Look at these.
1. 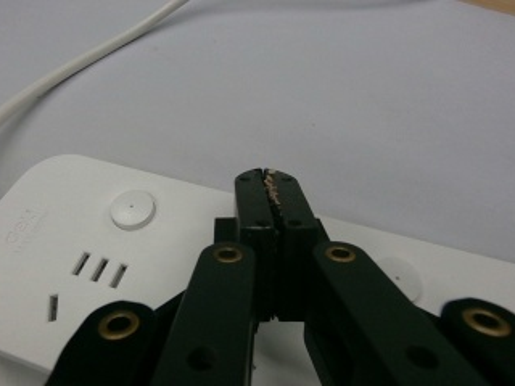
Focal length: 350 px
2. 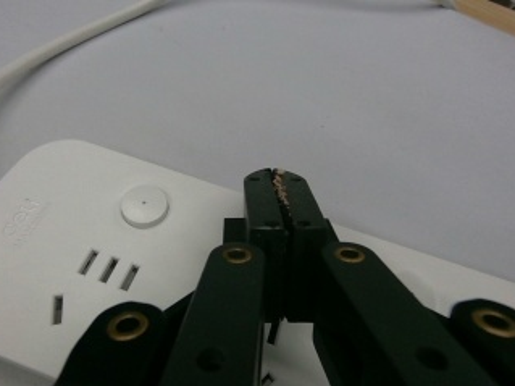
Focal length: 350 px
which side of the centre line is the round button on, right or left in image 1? left
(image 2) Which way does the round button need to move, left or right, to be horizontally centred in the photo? right
